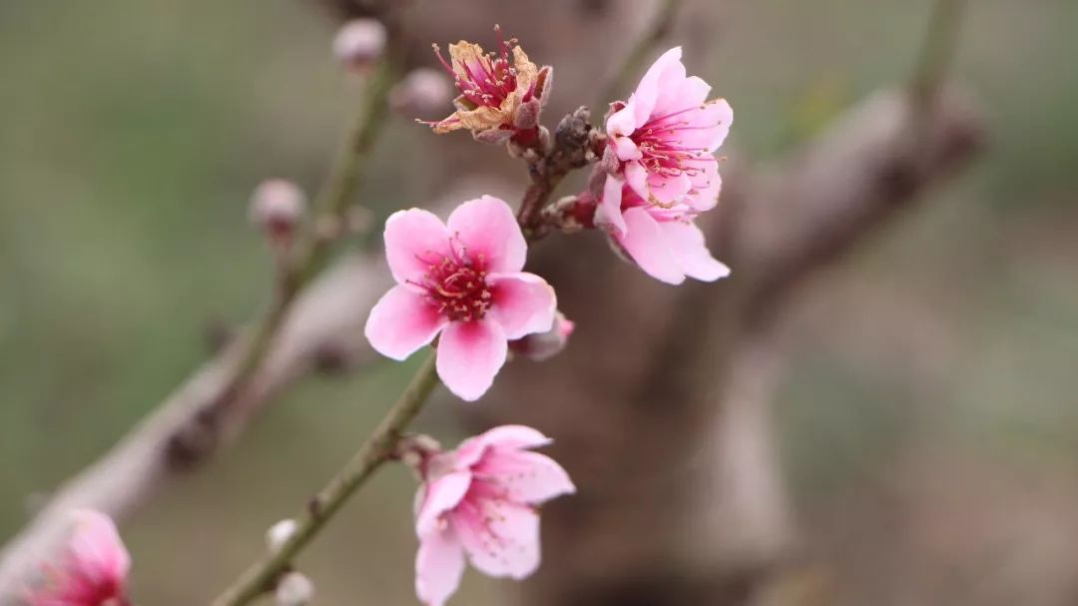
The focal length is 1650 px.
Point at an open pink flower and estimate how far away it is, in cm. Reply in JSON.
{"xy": [458, 292], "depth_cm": 29.5}
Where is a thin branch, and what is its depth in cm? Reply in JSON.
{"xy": [336, 489], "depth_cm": 29.3}
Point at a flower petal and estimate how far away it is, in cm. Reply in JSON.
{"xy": [499, 441], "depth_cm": 29.9}
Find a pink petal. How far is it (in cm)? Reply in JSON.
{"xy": [524, 475], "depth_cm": 31.0}
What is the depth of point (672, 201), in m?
0.28
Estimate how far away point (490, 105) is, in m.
0.28
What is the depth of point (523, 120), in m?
0.27
